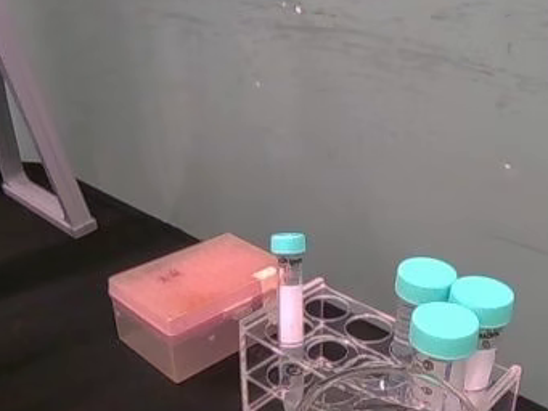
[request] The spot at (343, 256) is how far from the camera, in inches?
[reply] 36.9in.
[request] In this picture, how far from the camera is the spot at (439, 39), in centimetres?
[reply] Looks like 71.2cm.
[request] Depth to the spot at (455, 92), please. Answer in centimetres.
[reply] Estimated at 71.6cm.
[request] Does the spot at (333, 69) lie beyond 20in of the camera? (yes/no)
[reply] yes
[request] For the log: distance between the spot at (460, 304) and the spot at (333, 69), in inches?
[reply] About 22.3in.
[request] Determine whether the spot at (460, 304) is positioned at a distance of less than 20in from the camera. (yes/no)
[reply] yes
